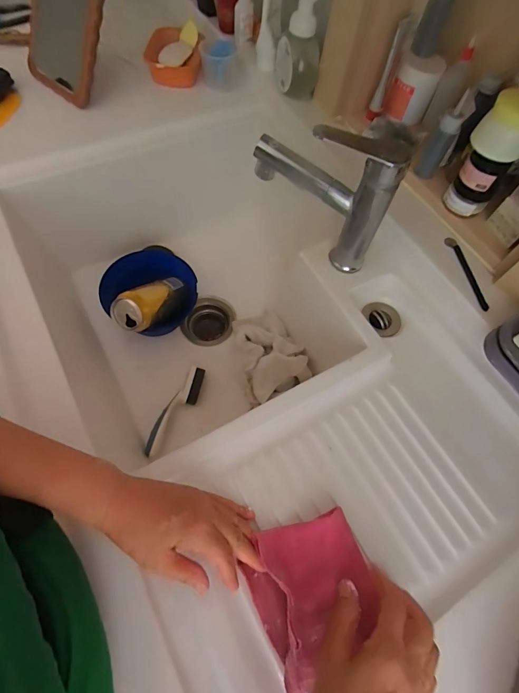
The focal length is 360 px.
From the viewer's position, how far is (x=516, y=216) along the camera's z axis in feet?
1.564

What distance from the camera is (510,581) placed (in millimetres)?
391

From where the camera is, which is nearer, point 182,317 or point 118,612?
point 118,612

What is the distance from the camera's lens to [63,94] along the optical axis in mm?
663

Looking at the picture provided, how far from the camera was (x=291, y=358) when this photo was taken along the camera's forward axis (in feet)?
1.971

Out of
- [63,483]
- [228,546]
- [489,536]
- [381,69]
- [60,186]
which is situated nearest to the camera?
[63,483]

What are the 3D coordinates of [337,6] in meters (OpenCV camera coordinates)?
(0.115, -0.502, 0.539)

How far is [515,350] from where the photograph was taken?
432 millimetres

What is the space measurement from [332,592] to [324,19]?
2.532 ft

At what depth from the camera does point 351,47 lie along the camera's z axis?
1.836ft

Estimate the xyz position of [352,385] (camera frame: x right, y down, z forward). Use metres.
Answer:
(0.118, 0.050, 0.466)

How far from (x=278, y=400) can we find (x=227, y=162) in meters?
0.470

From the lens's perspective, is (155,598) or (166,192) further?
(166,192)

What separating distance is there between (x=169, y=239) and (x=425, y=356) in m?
0.566

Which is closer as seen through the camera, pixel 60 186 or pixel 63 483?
pixel 63 483

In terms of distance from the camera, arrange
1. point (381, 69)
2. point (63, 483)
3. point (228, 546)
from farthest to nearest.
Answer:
point (381, 69) > point (228, 546) > point (63, 483)

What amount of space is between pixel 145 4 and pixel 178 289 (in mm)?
718

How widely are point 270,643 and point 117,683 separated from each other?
13.9cm

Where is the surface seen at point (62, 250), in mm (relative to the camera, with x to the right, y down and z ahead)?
(-392, -192, 725)

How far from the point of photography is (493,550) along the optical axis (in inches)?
15.53

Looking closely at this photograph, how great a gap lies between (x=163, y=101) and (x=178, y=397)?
0.574 m

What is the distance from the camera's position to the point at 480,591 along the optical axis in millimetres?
392

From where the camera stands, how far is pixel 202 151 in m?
0.649
